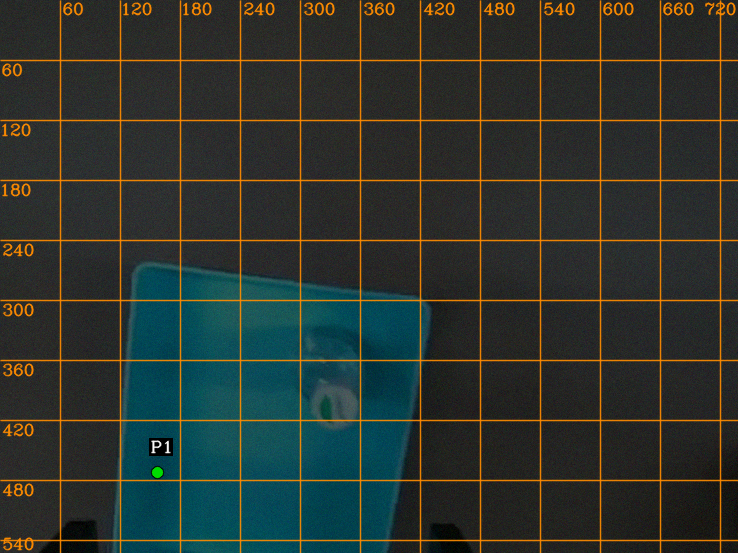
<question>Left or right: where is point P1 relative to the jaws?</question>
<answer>left</answer>
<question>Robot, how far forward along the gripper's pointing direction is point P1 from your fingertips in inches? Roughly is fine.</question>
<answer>around 16in</answer>
